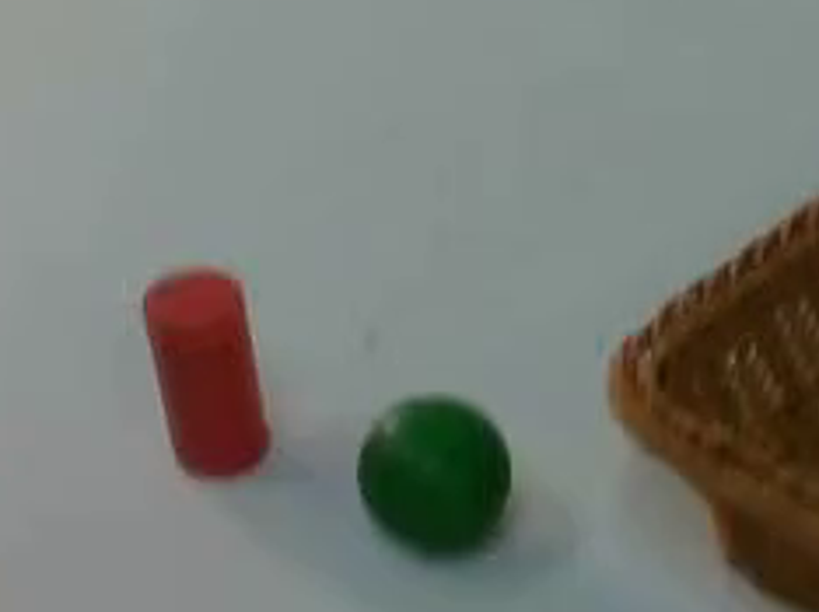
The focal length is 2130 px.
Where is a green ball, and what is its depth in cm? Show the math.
Location: (435, 456)
Endpoints: (434, 396), (434, 554)
Size in the image = 554 - 396 = 158 px
Physical size ≈ 4.4 cm
Distance = focal length * physical size / size in the image = 2130 * 4.4 / 158 = 59.3 cm
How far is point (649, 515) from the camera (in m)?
0.61
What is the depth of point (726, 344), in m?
0.59
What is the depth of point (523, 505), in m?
0.62
